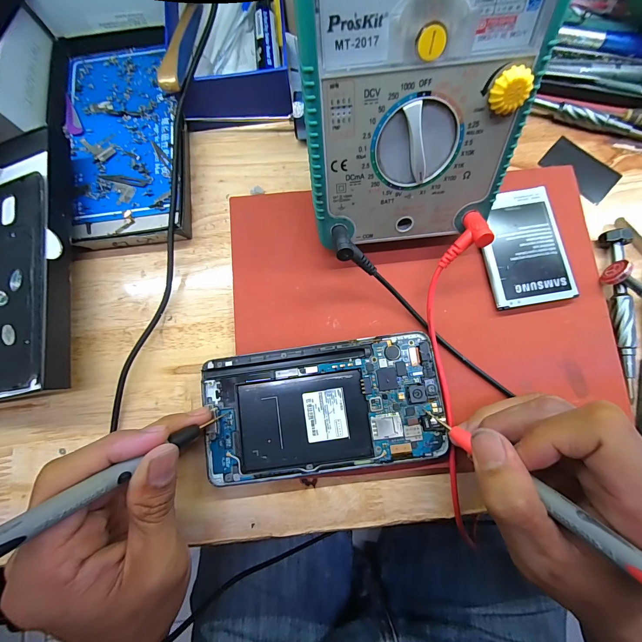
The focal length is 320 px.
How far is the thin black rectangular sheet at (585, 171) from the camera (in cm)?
23.3
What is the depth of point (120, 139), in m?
0.23
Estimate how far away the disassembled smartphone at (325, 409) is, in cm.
19.9
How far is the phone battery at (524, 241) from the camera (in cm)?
21.3
